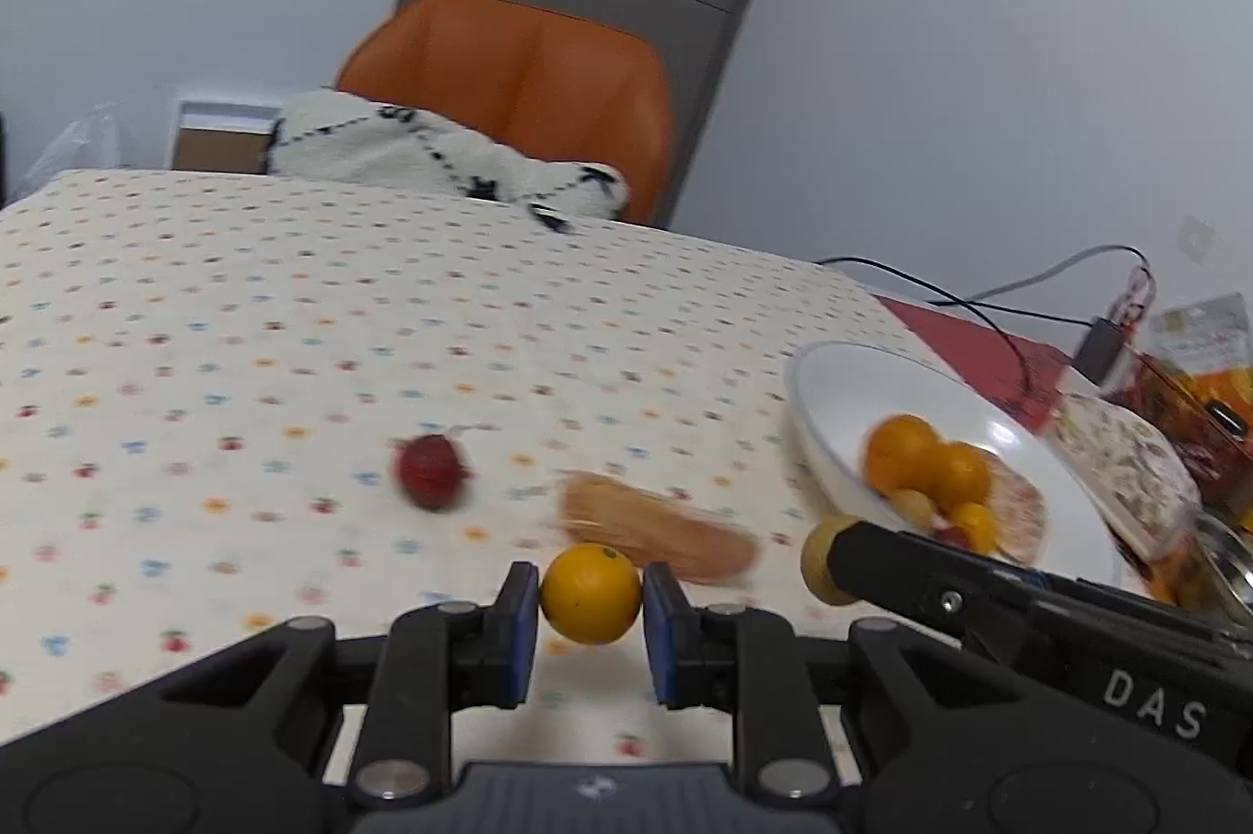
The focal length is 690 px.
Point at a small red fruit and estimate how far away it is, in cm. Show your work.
Pixel: (429, 471)
Endpoints: (415, 439), (446, 506)
Apparent size = √((446 - 415)² + (506 - 439)²) = 74 px
Physical size ≈ 2.6 cm
Distance = focal length · physical size / apparent size = 690 · 2.6 / 74 = 24.2 cm
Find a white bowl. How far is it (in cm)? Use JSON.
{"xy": [844, 388], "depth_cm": 36.5}
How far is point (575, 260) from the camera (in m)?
0.47
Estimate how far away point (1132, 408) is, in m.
0.65
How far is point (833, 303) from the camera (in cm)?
56.9
